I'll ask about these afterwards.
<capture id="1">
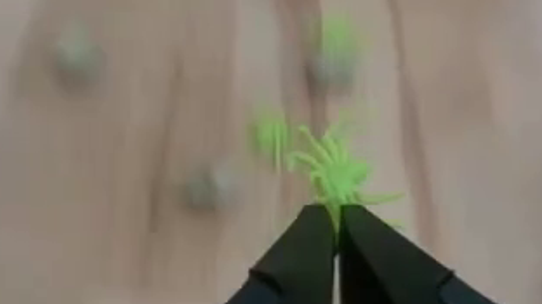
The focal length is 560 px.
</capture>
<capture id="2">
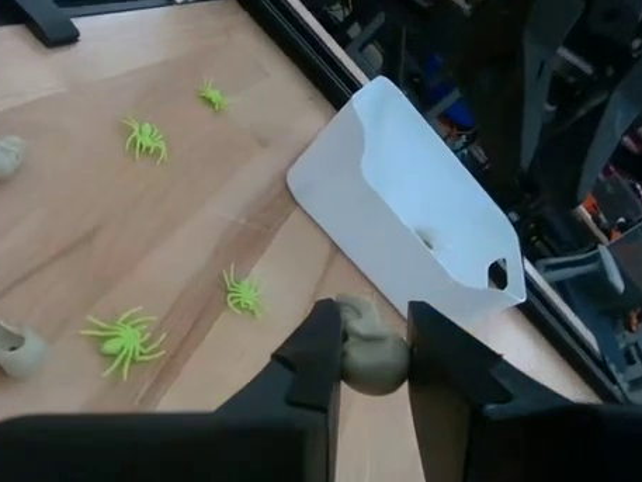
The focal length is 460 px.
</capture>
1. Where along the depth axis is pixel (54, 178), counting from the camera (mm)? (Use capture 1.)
about 219 millimetres
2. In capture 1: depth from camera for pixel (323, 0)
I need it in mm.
about 312 millimetres
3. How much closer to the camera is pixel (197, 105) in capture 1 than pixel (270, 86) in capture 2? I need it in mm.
172 millimetres
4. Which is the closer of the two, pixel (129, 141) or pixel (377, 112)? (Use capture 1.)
pixel (129, 141)
